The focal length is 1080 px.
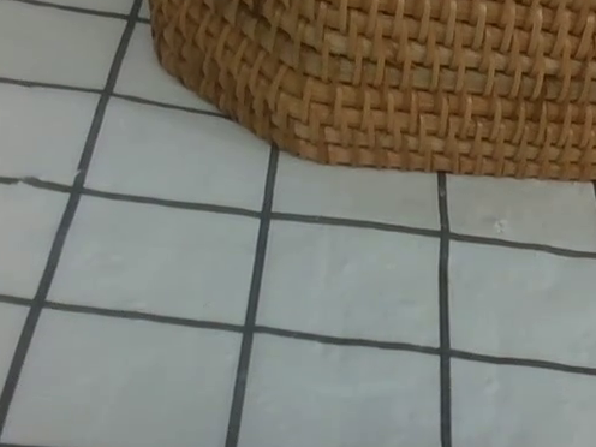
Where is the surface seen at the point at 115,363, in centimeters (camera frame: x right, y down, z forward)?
(-4.0, 3.1, 24.7)

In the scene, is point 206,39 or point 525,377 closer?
point 525,377

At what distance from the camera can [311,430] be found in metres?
0.239

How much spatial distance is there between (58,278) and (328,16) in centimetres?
9.2

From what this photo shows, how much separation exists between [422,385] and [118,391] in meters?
0.069

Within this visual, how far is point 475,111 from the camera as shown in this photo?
0.965 ft

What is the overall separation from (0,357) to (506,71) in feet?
0.474

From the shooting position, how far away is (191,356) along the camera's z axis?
25.1 centimetres

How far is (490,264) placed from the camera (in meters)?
0.285

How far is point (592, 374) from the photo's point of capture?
0.261 m

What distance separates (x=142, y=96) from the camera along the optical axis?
1.040 ft

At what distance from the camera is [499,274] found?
0.282 metres

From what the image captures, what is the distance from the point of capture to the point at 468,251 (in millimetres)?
287

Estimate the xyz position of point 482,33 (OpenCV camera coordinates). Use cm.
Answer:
(4.7, -4.9, 27.8)

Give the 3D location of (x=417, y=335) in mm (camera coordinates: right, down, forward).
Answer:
(29, 28, 263)

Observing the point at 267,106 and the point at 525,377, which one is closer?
the point at 525,377

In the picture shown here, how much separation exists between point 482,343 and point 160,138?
0.348ft

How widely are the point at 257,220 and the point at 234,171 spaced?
20mm

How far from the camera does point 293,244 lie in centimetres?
28.1

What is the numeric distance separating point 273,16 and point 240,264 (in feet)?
0.211
